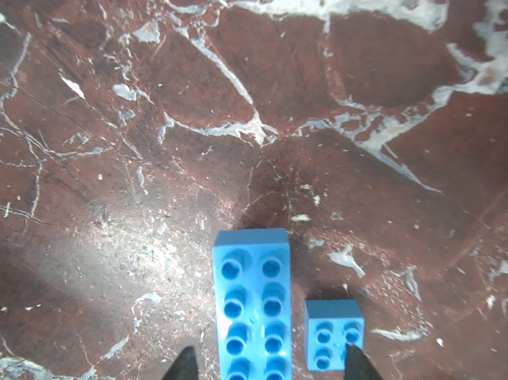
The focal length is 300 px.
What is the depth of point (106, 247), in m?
0.18
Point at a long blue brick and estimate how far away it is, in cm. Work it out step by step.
Location: (253, 312)
Edges: (216, 312), (289, 310)
Span in the image = sqrt((289 - 216)**2 + (312 - 310)**2) = 73 px
Physical span ~ 3.0 cm
Depth = focal length * physical span / span in the image = 300 * 3.0 / 73 = 12.3 cm
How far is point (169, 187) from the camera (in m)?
0.17
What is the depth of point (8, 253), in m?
0.18
